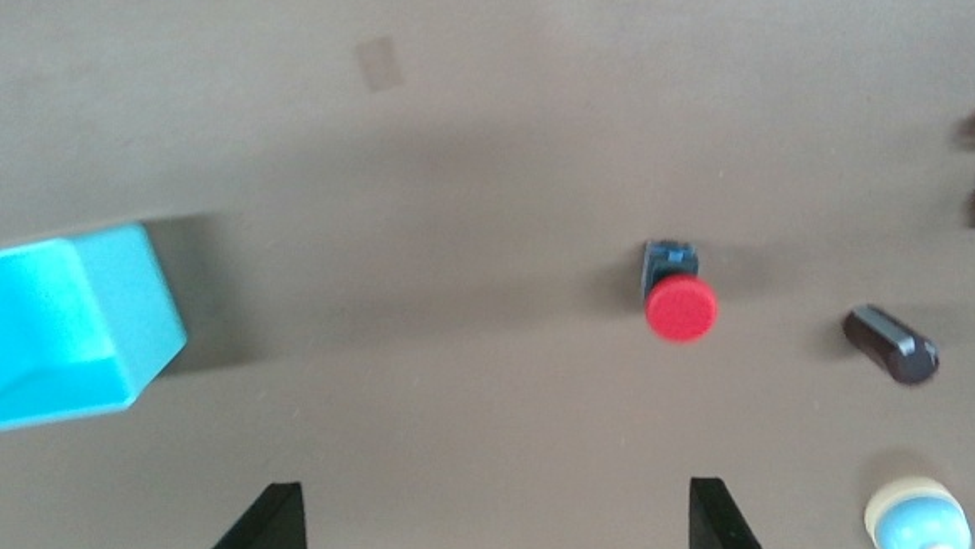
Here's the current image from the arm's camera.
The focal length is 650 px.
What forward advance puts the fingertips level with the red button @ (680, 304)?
Close to 187 mm.
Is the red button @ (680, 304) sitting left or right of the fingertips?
Going by the photo, right.
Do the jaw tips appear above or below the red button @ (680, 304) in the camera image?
In the camera image, the jaw tips are below the red button @ (680, 304).
